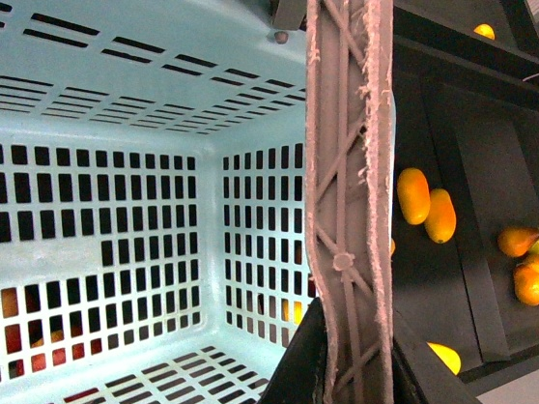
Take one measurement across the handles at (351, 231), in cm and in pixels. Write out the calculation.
Physical size ≈ 1.7 cm
Opposite edges: (305, 231), (389, 232)
Size in pixels = √((389 - 305)² + (232 - 231)²) = 84 px
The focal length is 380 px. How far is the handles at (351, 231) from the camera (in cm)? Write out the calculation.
Distance from the camera = focal length · physical size / size in pixels = 380 · 1.7 / 84 = 7.7 cm
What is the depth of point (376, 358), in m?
0.072
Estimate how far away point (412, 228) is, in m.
0.757
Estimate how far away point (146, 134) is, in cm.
32.3
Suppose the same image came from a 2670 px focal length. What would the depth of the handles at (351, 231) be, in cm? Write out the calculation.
Distance from the camera = focal length · physical size / size in pixels = 2670 · 1.7 / 84 = 54.0 cm
